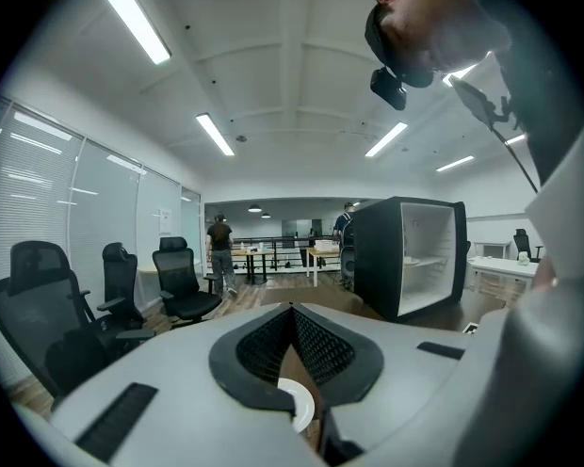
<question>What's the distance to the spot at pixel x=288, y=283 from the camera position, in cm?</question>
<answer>Approx. 307 centimeters.</answer>
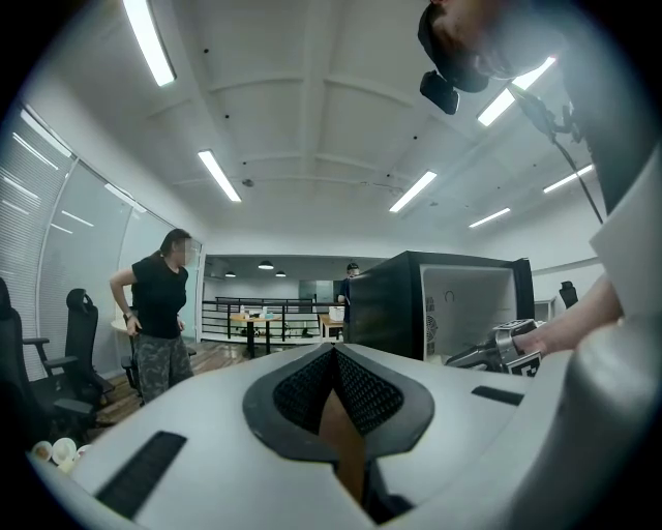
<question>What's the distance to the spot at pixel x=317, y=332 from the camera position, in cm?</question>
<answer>Approx. 412 centimeters.</answer>
